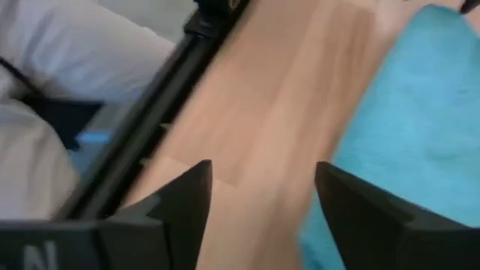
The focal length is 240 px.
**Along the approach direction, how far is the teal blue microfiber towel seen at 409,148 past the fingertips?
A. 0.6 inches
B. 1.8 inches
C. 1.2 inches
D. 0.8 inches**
C

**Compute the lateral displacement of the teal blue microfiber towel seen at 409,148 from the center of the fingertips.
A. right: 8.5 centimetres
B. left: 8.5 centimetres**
A

